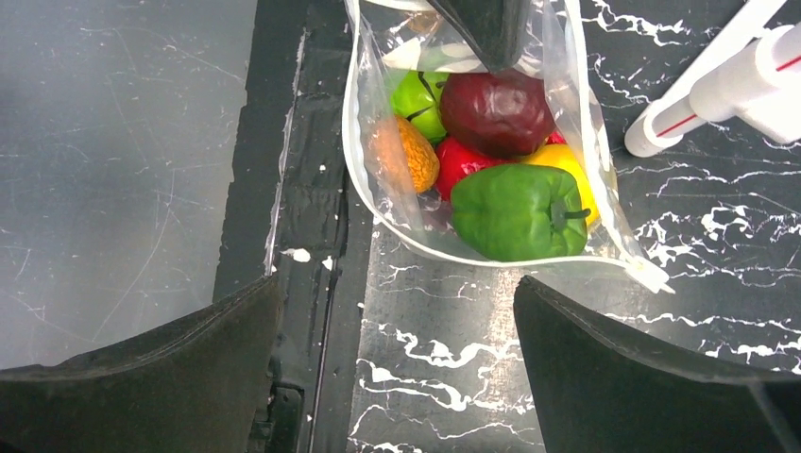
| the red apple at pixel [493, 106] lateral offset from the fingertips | 6.4 cm right. |
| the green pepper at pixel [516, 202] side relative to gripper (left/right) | Right. |
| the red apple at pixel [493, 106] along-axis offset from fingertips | 15.0 cm. |
